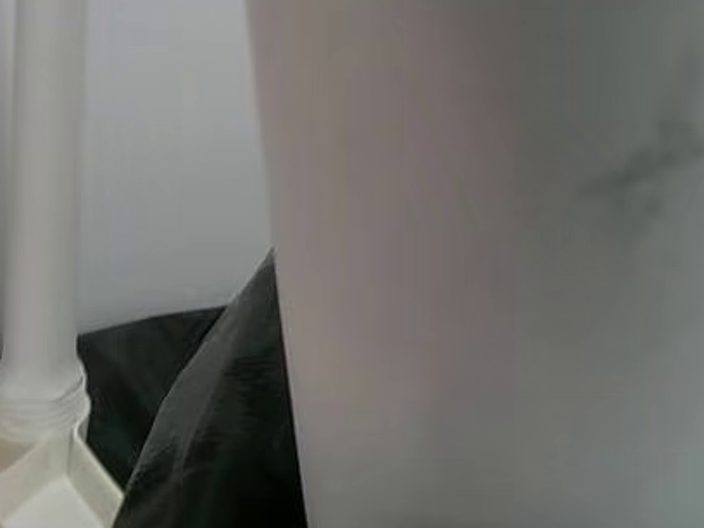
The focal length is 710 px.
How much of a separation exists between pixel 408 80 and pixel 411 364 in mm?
24

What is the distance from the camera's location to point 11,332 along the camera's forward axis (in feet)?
1.289

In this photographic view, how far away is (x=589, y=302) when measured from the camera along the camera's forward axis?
2.18 inches

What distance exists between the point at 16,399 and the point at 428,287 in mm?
392

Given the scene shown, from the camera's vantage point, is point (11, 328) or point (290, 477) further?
point (11, 328)

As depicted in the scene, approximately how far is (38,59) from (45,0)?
0.029m

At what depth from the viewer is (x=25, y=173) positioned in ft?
1.226

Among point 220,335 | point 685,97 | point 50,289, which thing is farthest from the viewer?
point 50,289

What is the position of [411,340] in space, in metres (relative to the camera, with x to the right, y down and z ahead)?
(0.005, 0.006, 0.060)

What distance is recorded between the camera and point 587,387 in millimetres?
59

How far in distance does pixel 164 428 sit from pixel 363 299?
0.022m

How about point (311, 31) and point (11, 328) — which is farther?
point (11, 328)

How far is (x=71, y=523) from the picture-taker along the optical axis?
38.8cm

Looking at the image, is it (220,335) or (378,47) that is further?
(220,335)

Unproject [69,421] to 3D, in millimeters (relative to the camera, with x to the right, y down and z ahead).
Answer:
(-153, 85, 406)

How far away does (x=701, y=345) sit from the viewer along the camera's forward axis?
59 millimetres

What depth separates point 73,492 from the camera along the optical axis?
15.78 inches

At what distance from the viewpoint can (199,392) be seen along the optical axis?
0.067 m

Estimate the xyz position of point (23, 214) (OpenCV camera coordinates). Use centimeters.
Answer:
(-17.0, -2.6, 37.8)

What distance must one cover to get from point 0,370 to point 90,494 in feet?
0.272

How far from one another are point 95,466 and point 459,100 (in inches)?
15.86

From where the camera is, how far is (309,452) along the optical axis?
64 mm

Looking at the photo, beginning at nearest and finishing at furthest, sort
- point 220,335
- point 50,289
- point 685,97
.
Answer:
point 685,97 < point 220,335 < point 50,289
